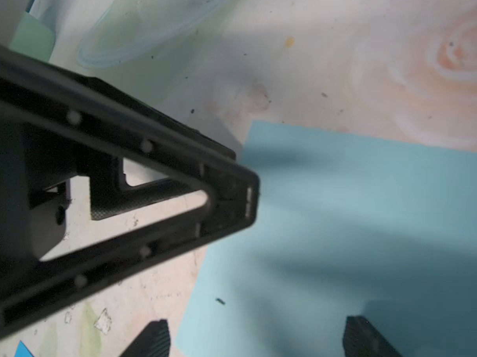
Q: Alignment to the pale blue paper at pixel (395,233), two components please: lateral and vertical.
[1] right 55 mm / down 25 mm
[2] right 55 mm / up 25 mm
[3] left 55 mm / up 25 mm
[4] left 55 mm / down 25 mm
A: 2
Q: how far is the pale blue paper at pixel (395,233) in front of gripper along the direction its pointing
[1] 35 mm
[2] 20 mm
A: 2
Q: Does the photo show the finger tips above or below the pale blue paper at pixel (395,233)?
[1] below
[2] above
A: 1
